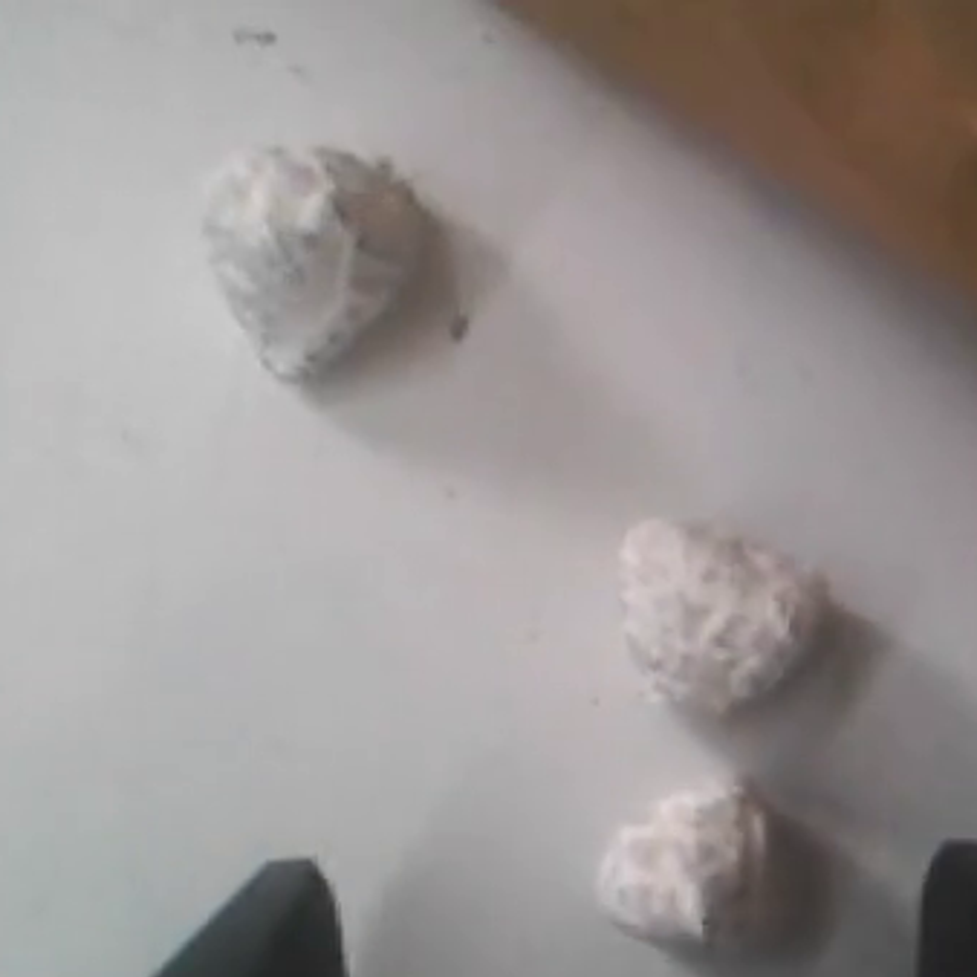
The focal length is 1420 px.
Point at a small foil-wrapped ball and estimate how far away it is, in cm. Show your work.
Pixel: (316, 232)
Edge pixels: (233, 311), (382, 162)
Apparent size = √((382 − 233)² + (311 − 162)²) = 211 px
True size ≈ 2.0 cm
Depth = focal length × true size / apparent size = 1420 × 2.0 / 211 = 13.5 cm
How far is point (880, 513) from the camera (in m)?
0.139
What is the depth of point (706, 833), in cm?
12.9
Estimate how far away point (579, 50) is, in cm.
14.6
